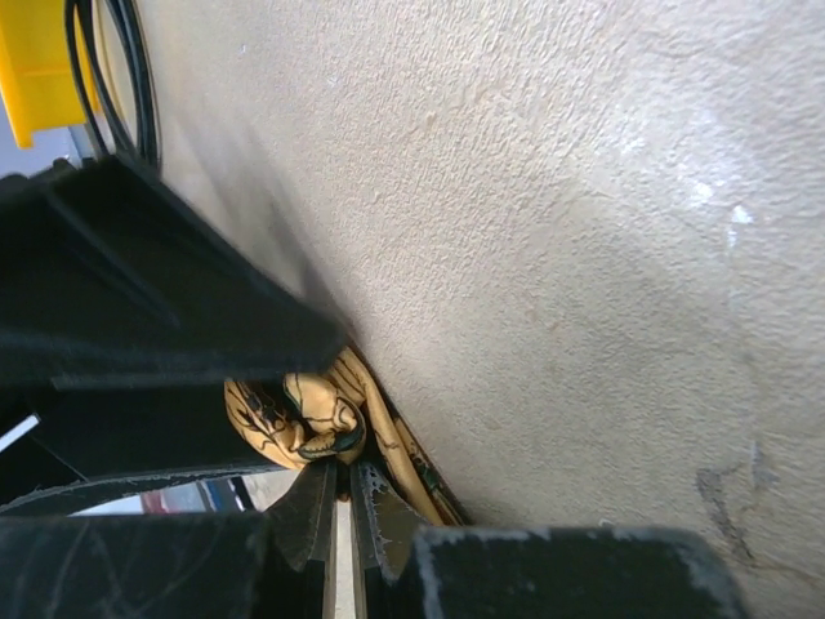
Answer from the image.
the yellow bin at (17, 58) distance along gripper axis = 328 mm
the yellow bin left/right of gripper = Left
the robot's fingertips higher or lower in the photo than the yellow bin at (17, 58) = Lower
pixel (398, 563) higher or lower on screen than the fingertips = Lower
